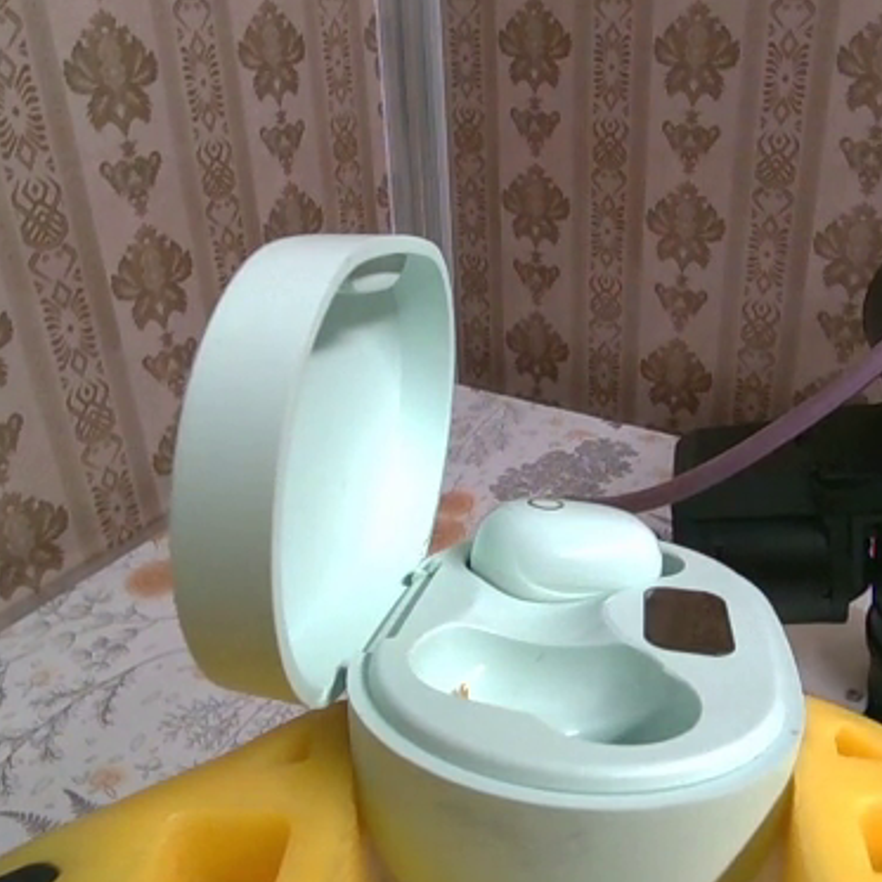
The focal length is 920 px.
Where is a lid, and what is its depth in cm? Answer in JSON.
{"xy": [258, 450], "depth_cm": 7.4}
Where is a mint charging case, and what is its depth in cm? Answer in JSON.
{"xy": [575, 769], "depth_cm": 6.8}
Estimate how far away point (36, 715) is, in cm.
48.7
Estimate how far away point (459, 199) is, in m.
0.859
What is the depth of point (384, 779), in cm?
7.4
